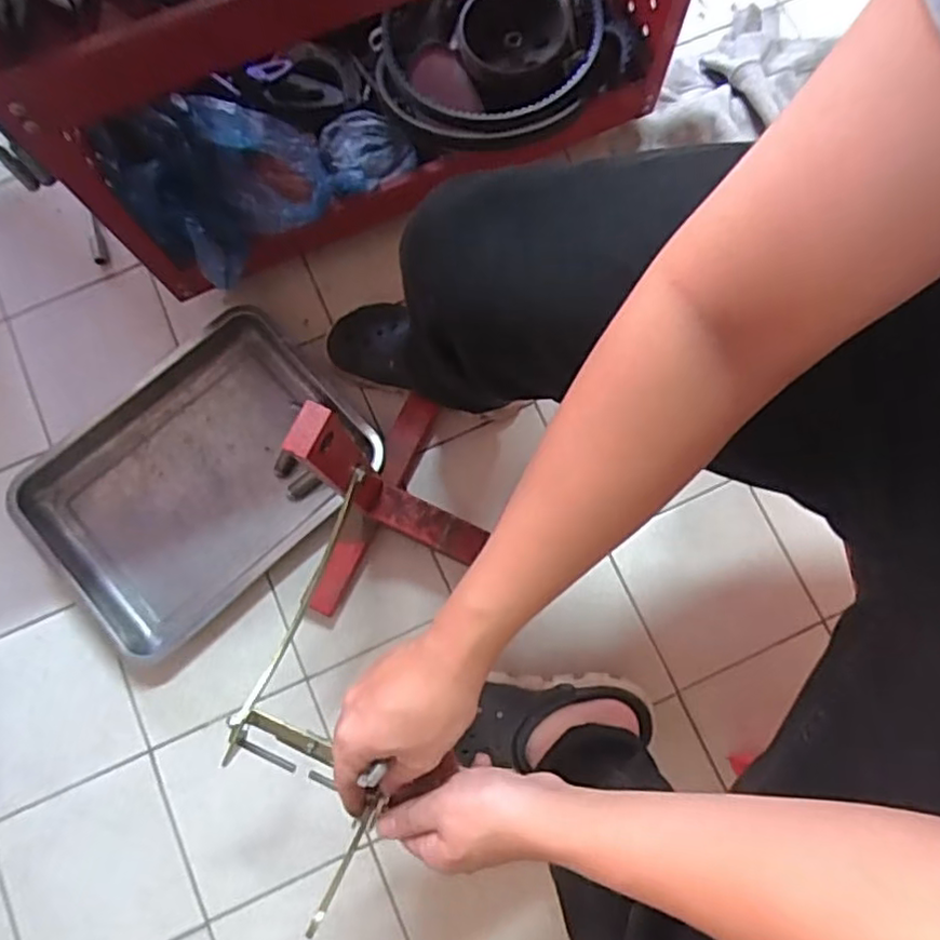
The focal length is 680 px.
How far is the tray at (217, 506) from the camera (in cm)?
83.0
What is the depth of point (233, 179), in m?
0.722
